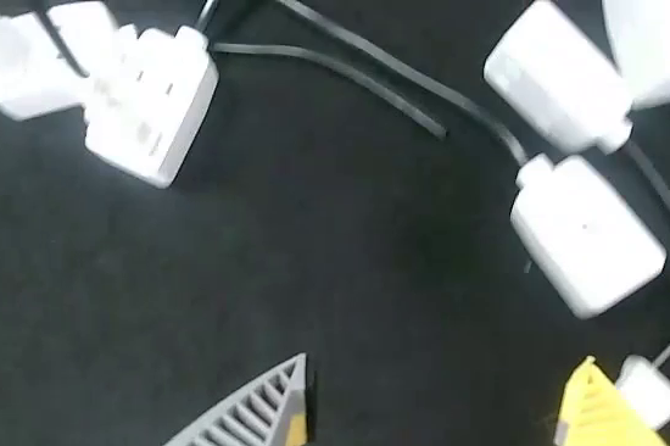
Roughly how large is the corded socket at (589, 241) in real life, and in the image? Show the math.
Real size ≈ 5.7 cm
Opposite edges: (530, 162), (629, 294)
Apparent size = √((629 − 530)² + (294 − 162)²) = 165 px
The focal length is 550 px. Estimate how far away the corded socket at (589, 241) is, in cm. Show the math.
Distance from the camera = focal length × real size / apparent size = 550 × 5.7 / 165 = 19.0 cm
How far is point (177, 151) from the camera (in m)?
0.207
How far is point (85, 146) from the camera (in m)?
0.218
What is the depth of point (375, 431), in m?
0.209
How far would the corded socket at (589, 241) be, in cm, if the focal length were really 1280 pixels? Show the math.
Distance from the camera = focal length × real size / apparent size = 1280 × 5.7 / 165 = 44.2 cm
